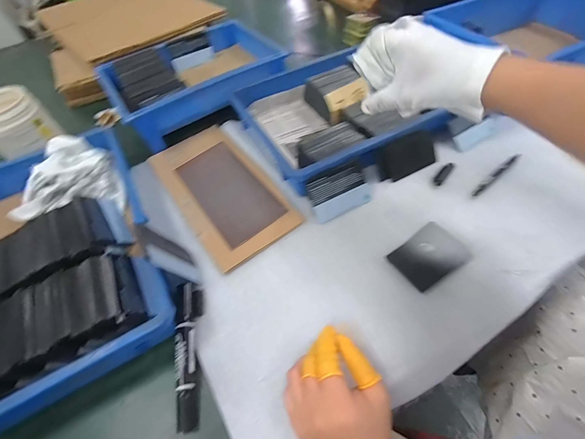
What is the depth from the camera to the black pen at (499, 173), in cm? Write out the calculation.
Edge pixels: (471, 196), (519, 154)
True size across the line of sight ≈ 9.1 cm
Size in the image = √((519 − 471)² + (196 − 154)²) = 64 px
Focal length ≈ 300 px
Distance = focal length × true size / size in the image = 300 × 9.1 / 64 = 42.7 cm
